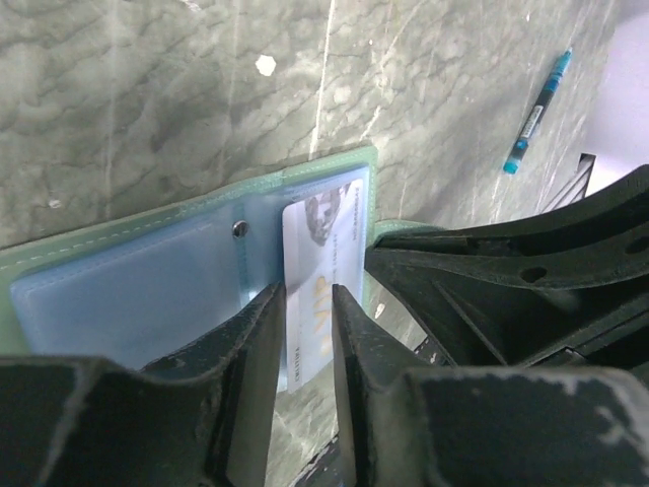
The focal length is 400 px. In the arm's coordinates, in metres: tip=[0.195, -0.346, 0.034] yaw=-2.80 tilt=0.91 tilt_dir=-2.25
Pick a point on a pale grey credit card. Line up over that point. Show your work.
Pale grey credit card: at (322, 225)
Where the gripper would land: (295, 280)
Offset right in the image: about 0.016 m
Offset up in the image: about 0.019 m
Image right, in the arm's axes = (cos(yaw), sin(yaw)) = (cos(-2.80), sin(-2.80)) = (-0.942, -0.335)
Image up, in the arm's axes = (-sin(yaw), cos(yaw)) = (0.335, -0.942)
Move = offset right * image right + offset up * image up = 0.016 * (-0.942, -0.335) + 0.019 * (0.335, -0.942) = (-0.009, -0.023) m
Target = tip + move = (0.195, -0.346) + (-0.009, -0.023) = (0.186, -0.369) m
Distance to move = sqrt((-0.009)^2 + (-0.023)^2) = 0.025 m
Lined up before the move (within 0.02 m)? 0.025 >= 0.02, so no
